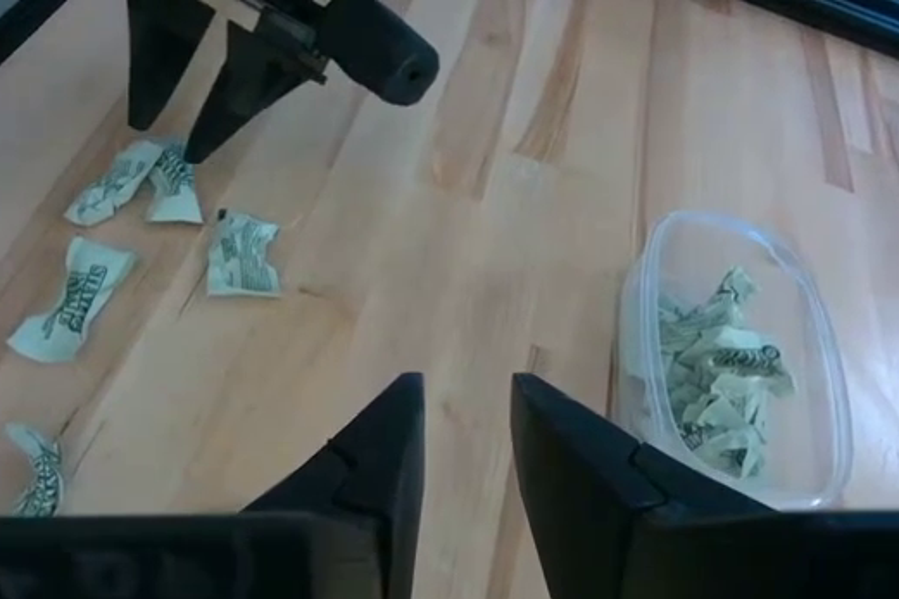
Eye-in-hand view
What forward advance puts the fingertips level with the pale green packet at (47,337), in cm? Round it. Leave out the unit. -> 12
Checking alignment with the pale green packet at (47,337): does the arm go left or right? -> left
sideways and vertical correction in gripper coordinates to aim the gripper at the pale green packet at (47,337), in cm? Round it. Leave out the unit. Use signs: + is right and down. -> [-17, 4]
